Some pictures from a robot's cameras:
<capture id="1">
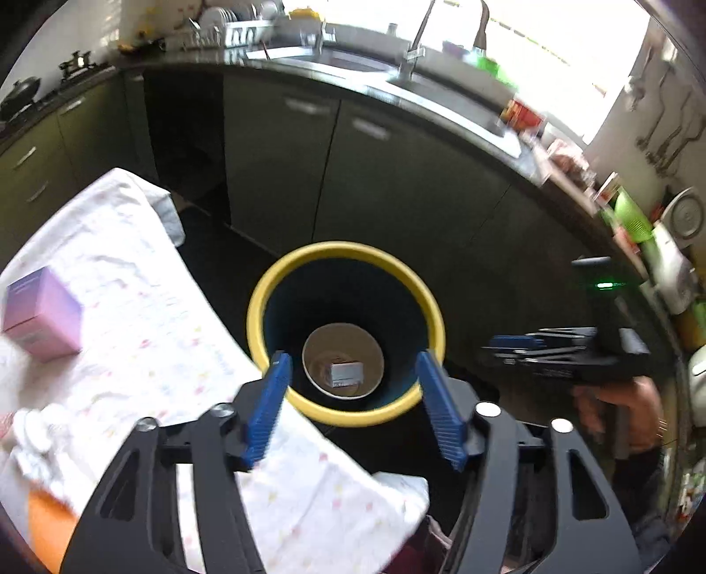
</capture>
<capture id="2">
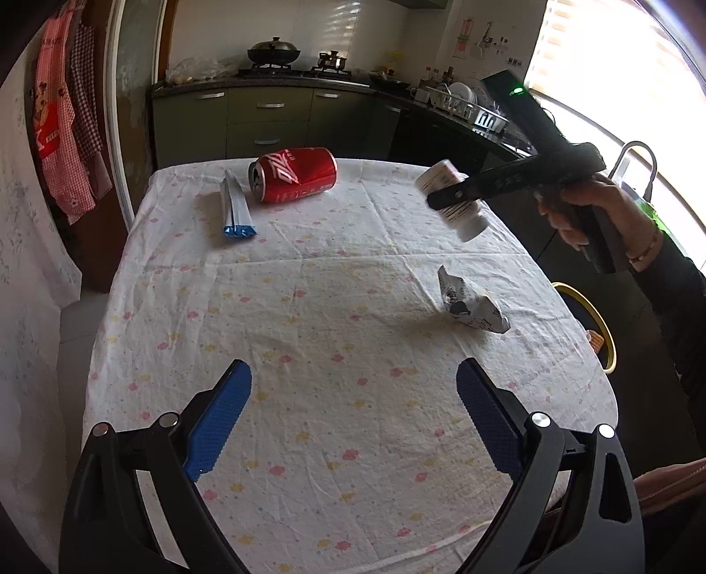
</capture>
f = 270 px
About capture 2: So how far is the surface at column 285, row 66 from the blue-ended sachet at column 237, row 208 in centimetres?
156.2 cm
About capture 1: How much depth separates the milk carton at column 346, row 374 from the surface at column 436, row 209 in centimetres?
18.5 cm
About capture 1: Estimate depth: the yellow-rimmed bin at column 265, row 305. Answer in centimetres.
31.1 cm
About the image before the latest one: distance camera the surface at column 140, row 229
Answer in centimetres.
26.0 cm
